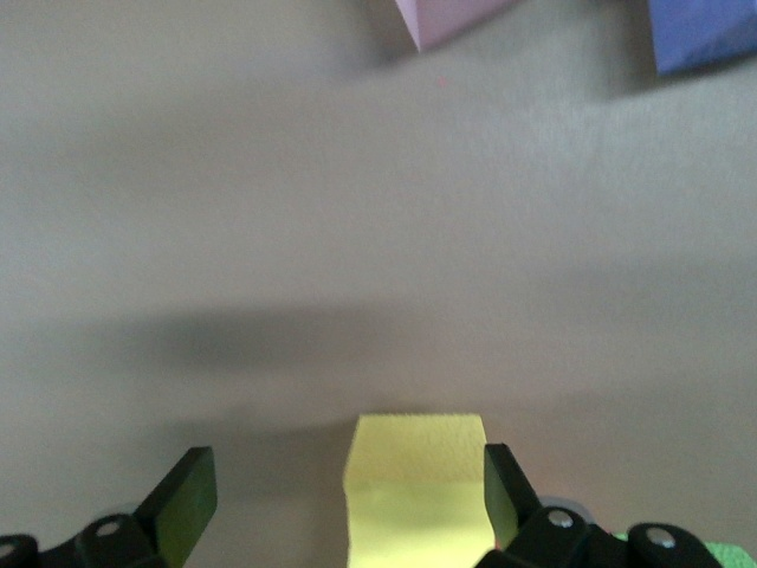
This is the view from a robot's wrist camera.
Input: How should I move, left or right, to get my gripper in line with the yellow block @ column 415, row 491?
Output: right
